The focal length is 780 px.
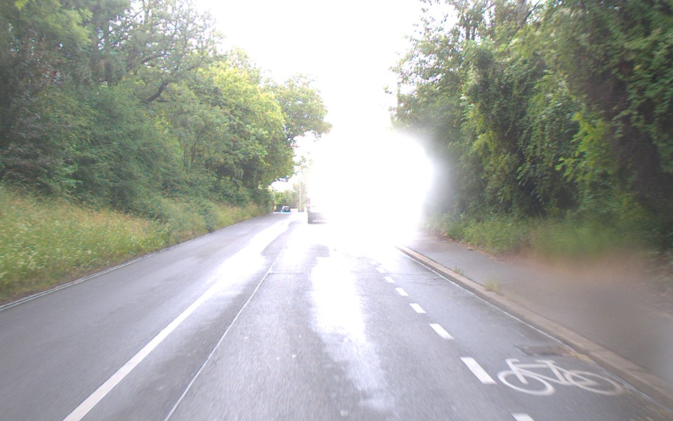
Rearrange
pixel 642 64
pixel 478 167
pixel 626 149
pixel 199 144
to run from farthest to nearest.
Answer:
pixel 199 144
pixel 478 167
pixel 626 149
pixel 642 64

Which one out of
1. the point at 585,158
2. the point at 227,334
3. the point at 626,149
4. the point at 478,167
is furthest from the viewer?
the point at 478,167

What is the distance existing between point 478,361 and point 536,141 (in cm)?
1102

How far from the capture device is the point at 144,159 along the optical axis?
32.4 meters

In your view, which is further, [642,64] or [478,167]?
[478,167]

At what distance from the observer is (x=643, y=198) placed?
11.7 m

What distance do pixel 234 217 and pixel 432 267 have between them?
1380 inches

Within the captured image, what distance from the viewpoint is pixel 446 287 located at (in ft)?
43.7

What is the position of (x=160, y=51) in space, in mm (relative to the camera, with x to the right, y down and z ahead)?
(-7981, -6864, 35051)

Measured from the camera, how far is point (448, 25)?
2731cm

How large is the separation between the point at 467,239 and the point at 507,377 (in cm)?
1680

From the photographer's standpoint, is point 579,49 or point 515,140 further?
point 515,140

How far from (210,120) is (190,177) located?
3773 millimetres

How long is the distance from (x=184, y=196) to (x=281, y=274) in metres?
25.6

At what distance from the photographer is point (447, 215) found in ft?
92.3

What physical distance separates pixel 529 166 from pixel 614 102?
6.55 metres

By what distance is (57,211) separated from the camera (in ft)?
65.6

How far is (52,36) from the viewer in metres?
25.5

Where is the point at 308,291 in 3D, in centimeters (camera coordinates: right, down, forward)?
(-47, 126, 1272)

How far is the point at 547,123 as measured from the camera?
1638 centimetres

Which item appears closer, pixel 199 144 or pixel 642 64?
pixel 642 64

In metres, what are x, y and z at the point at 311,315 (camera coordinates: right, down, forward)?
(-0.32, 1.29, 10.04)

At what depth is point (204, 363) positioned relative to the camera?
23.4 ft
